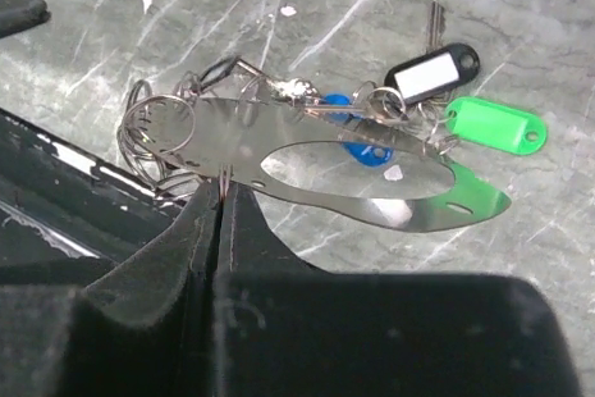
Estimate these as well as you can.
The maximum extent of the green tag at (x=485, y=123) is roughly two inches.
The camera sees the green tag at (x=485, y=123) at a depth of eleven inches.
